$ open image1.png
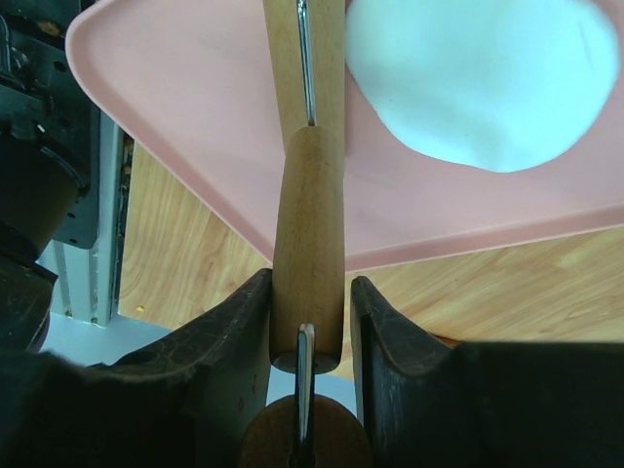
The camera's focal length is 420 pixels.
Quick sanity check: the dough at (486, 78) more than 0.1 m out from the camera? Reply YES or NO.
YES

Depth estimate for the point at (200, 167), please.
0.266 m

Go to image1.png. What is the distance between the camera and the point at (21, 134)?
0.251 m

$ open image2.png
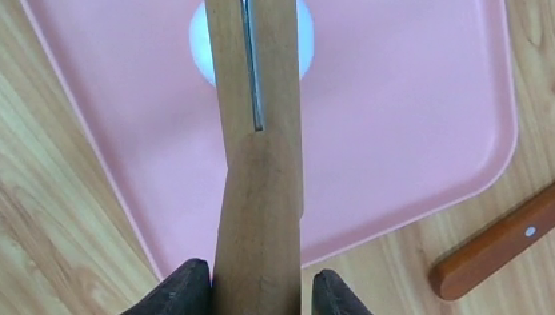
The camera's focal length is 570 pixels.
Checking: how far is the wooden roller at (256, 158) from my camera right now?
0.170 m

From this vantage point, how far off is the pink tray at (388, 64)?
0.311 m

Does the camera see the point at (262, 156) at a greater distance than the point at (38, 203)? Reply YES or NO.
NO

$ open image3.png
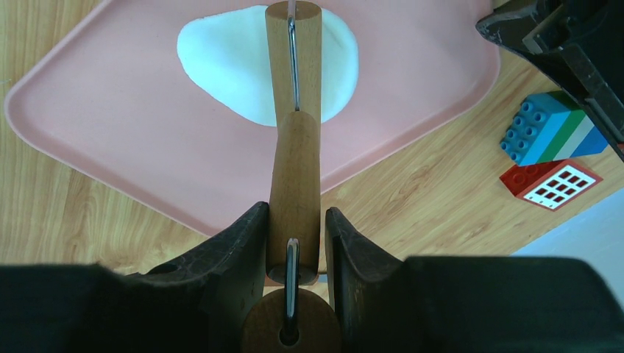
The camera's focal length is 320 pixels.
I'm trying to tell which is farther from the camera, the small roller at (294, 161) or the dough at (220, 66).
the dough

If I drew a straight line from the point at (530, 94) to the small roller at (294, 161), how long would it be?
0.267 m

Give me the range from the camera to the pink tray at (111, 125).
0.230 m

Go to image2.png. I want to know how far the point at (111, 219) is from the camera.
0.300 m

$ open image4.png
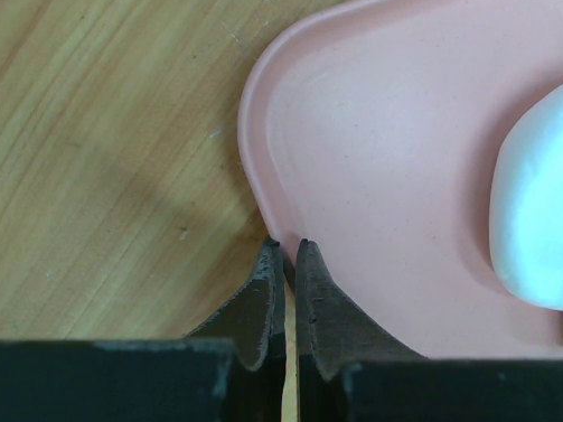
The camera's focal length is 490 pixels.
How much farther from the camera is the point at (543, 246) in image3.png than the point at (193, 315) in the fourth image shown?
0.376 m

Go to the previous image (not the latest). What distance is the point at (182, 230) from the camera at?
0.333 m

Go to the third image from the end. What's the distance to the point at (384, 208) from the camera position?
0.341 m

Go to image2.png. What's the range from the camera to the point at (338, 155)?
0.321 m

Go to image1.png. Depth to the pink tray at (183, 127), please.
0.241 m

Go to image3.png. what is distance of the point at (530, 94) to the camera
0.292 m

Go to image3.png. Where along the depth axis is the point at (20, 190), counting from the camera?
0.255 m

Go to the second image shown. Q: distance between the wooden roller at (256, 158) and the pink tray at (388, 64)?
0.163 m

